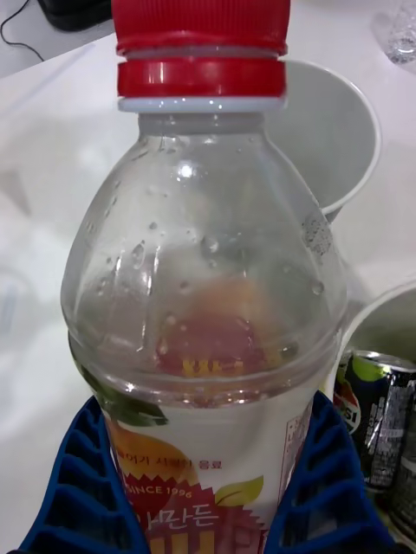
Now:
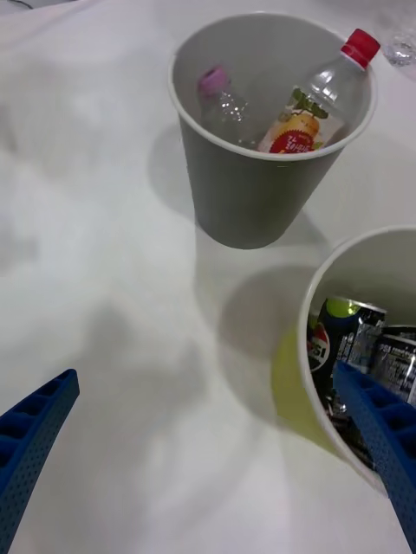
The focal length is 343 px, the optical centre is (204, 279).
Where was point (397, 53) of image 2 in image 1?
[398, 50]
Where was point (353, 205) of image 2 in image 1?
[370, 223]
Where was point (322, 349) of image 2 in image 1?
[353, 413]
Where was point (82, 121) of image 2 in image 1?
[88, 173]
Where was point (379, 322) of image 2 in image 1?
[410, 382]
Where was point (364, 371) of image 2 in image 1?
[400, 434]
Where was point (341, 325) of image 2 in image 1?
[370, 388]
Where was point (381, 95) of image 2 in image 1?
[387, 99]
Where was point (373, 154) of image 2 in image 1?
[385, 165]
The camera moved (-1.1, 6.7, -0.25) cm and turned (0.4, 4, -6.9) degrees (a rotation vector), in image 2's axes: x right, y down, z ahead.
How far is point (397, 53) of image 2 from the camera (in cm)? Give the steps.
Same point in image 1: (398, 50)
Lens distortion: too large to triangulate
Depth by eye: about 67.2 cm
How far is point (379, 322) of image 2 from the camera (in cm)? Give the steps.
Same point in image 1: (410, 382)
Lens distortion: small
Corrected for the turn = (410, 382) rotated by (-0.4, -4, 6.9) degrees = (366, 403)
Shift in y = 403 - 322 = 81 px
Pixels from centre = 403 - 279 = 124 px
Depth = (focal length * move down - pixels from centre * move ahead) / shift = (343 * 6.7 - 124 * (-0.25)) / 81 = (2298.1 - (-31)) / 81 = 2329.1 / 81 = 28.8 cm
